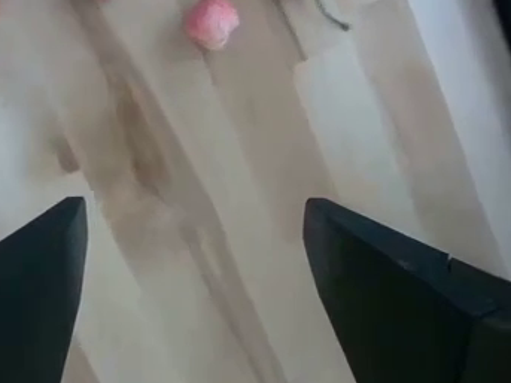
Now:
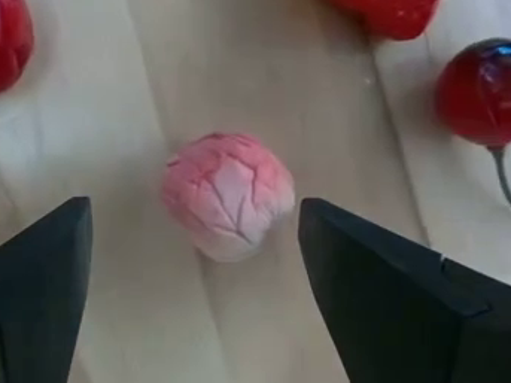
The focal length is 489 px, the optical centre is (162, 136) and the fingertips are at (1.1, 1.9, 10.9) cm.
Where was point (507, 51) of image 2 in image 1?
out of view
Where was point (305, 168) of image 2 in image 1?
[241, 9]
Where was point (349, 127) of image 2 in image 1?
out of view
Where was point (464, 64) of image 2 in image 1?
out of view
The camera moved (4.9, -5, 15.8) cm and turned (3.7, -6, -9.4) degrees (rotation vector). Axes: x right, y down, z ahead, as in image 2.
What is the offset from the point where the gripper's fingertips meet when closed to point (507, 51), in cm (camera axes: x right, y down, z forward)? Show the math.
In image 1: out of view, so can't triangulate
Depth: about 10.3 cm
Right of the camera = (x - centre x) * depth / focal length = (507 - 162) * 10.3 / 489 = 7.3 cm
Down from the camera = (y - centre y) * depth / focal length = (51 - 136) * 10.3 / 489 = -1.8 cm
Offset = (right, down, depth) - fingertips = (7.3, -1.8, 10.3) - (1.1, 1.9, 10.9) = (6.2, -3.7, -0.6) cm
Would the fingertips close on that exact spot? no
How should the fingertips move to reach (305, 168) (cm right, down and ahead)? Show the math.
In image 1: (241, 9)
Lens distortion: small
With the camera's turn undone = (241, 9) rotated by (-3.7, 6, 9.4) degrees = (310, 58)
Parallax in y = 58 - 168 = -110 px
Pixels from centre = 58 - 136 = -78 px
Depth = (focal length * move down - pixels from centre * move ahead) / parallax = (489 * (-5) - (-78) * 15.8) / (-110) = (-2445 - (-1232.4)) / (-110) = -1212.6 / (-110) = 11.0 cm
Right of the camera = (x - centre x) * depth / focal length = (305 - 162) * 11.0 / 489 = 3.2 cm
Down from the camera = (y - centre y) * depth / focal length = (168 - 136) * 11.0 / 489 = 0.7 cm
Offset = (right, down, depth) - fingertips = (3.2, 0.7, 11.0) - (1.1, 1.9, 10.9) = (2.1, -1.2, 0.1) cm
Would the fingertips close on that exact spot? maybe
